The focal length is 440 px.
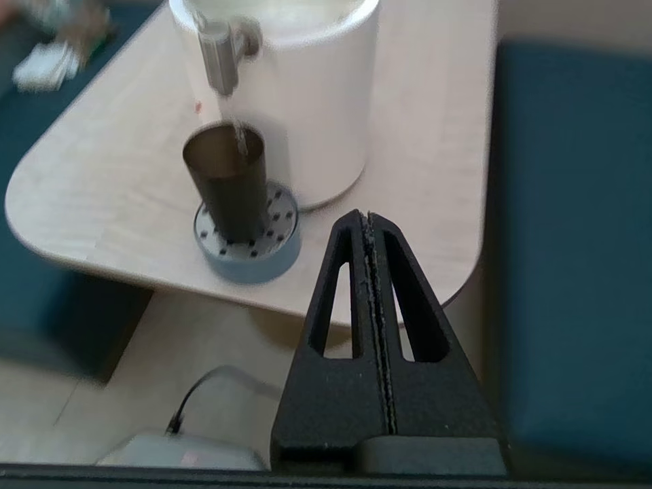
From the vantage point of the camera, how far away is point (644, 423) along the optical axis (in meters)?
0.688

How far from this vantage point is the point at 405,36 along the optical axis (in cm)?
77.8

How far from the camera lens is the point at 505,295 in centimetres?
87.3

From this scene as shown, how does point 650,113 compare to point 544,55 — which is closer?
point 650,113

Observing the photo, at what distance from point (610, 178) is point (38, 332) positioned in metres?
1.233

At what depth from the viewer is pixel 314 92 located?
427 mm

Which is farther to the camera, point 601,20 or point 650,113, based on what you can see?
point 601,20

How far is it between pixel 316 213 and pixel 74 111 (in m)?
0.433

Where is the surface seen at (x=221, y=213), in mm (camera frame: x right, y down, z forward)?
(-105, -31, 437)

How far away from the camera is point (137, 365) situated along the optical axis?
3.966 feet

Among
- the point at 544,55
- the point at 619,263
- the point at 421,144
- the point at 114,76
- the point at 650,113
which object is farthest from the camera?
the point at 544,55

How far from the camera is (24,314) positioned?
0.819m

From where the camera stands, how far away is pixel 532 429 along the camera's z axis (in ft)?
2.306

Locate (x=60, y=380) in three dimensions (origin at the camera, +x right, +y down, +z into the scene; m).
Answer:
(-0.734, 0.376, 1.197)

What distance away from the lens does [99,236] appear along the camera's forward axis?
0.540 meters

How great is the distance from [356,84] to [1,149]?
1058 millimetres

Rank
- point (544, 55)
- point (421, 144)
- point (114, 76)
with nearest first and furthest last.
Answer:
point (421, 144)
point (114, 76)
point (544, 55)

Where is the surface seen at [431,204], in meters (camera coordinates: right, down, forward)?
(0.130, -0.050, 0.545)

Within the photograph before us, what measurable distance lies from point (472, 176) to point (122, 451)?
830 millimetres

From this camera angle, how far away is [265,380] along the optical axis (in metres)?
1.163

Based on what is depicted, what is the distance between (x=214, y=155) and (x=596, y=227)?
0.817 m

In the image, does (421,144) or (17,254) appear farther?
(17,254)

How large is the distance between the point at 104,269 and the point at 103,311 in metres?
0.595
